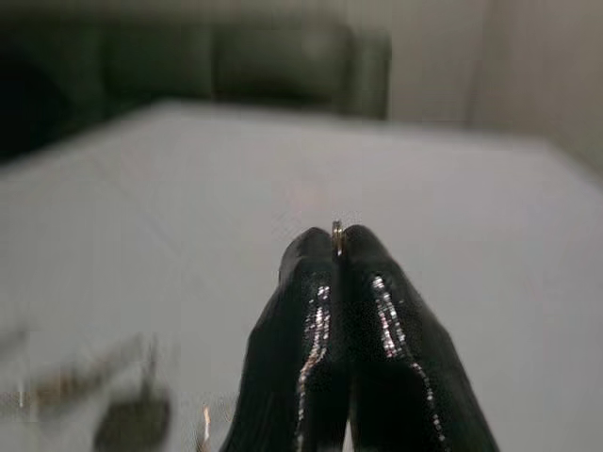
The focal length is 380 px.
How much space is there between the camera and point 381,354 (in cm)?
6.1

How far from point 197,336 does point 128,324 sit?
48mm

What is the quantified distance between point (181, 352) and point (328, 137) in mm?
679

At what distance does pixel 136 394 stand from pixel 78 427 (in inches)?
1.15

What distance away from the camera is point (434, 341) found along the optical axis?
0.207 feet

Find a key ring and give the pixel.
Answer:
[337,229]

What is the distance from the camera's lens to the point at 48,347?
9.08 inches

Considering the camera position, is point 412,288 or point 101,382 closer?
point 412,288

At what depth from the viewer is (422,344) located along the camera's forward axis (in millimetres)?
62

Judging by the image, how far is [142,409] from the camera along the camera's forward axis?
7.30 inches

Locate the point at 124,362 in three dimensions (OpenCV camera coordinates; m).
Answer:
(-0.101, 0.080, 0.221)

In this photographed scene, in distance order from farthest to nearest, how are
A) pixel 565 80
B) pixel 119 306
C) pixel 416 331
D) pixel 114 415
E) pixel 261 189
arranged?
pixel 565 80
pixel 261 189
pixel 119 306
pixel 114 415
pixel 416 331

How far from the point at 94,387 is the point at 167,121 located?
0.776 meters

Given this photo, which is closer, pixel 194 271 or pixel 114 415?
pixel 114 415

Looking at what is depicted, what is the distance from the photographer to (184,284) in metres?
0.289

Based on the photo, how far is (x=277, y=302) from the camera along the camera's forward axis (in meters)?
0.068

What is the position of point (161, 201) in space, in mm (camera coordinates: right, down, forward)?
(-151, -23, 418)

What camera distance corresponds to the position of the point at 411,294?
7.0 cm
